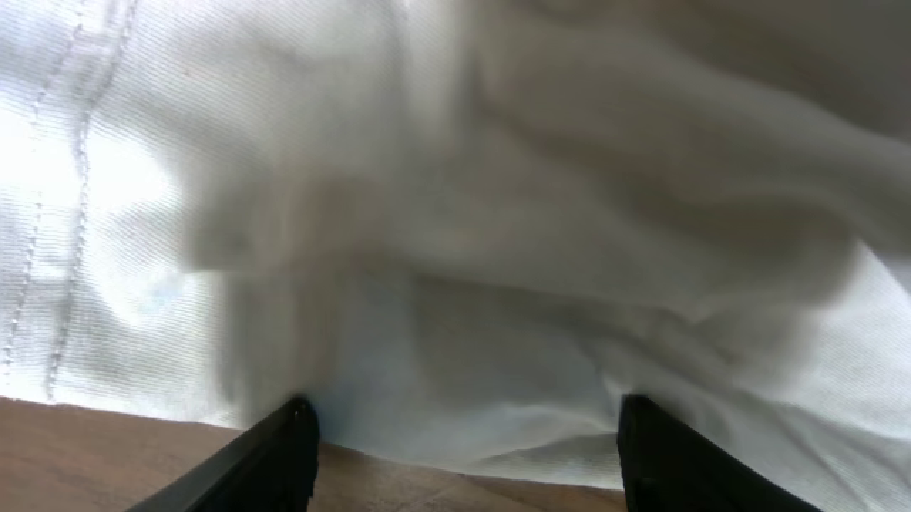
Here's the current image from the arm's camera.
| end effector tip to the white cloth at (466, 215) distance (centimeters) | 4 |
